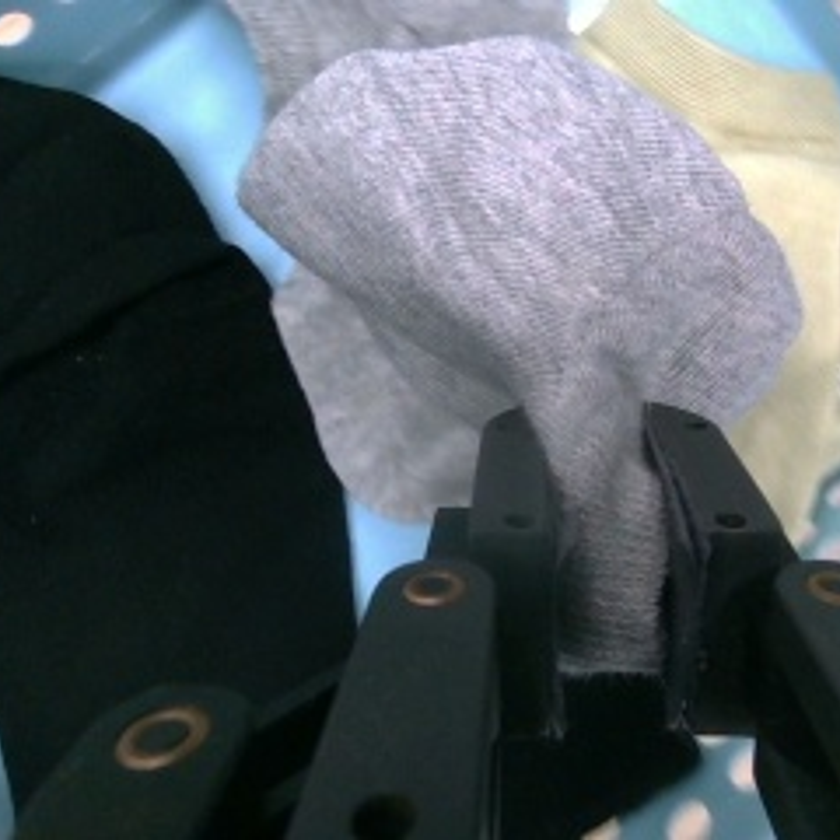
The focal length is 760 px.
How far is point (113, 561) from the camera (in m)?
0.167
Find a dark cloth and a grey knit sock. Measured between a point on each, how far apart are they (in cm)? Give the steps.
Dark cloth: at (64, 516), depth: about 16.4 cm
Grey knit sock: at (519, 222), depth: about 10.0 cm
Difference in the image plane: about 11.0 cm
Depth difference = 16.4 - 10.0 = 6.4 cm
Total distance = sqrt(difference in the image plane^2 + depth difference^2) = sqrt(11.0^2 + 6.4^2) = 12.7 cm
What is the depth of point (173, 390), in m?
0.162
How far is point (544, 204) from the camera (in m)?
0.102
